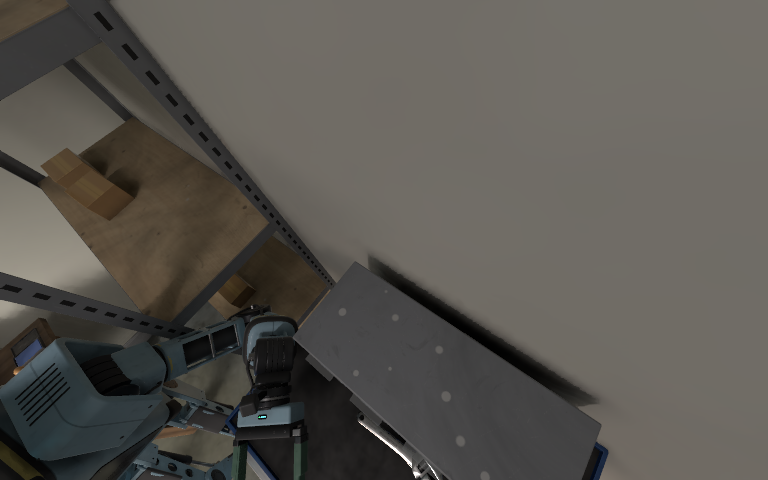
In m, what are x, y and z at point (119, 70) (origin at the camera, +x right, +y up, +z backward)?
(-0.606, 0.388, -0.656)

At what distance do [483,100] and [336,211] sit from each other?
1.104 ft

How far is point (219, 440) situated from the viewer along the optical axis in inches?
59.92

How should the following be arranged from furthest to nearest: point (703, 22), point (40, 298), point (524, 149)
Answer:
point (40, 298) → point (524, 149) → point (703, 22)

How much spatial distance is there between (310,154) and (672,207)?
0.322m

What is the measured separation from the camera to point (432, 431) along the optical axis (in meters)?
0.367

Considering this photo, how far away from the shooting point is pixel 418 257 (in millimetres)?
391

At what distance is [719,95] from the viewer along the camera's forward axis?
0.315 ft

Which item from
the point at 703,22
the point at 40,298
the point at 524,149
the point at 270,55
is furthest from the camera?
the point at 40,298

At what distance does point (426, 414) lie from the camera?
37.7cm

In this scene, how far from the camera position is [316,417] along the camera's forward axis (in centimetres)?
65.9

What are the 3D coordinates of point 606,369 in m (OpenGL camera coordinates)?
(0.234, -0.136, -0.302)

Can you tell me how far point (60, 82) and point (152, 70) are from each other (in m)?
1.115

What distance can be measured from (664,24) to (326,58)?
17.9 centimetres

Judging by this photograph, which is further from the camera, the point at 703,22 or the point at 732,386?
the point at 732,386

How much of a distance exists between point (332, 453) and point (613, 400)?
54.6 cm

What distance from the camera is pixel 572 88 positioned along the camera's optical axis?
121 mm

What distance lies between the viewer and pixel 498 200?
0.668 feet

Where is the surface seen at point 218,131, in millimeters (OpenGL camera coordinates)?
(-307, 201, -531)

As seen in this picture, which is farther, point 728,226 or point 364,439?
point 364,439

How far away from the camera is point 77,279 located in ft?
4.616

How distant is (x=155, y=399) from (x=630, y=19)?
807mm

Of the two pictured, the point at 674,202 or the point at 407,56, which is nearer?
the point at 674,202
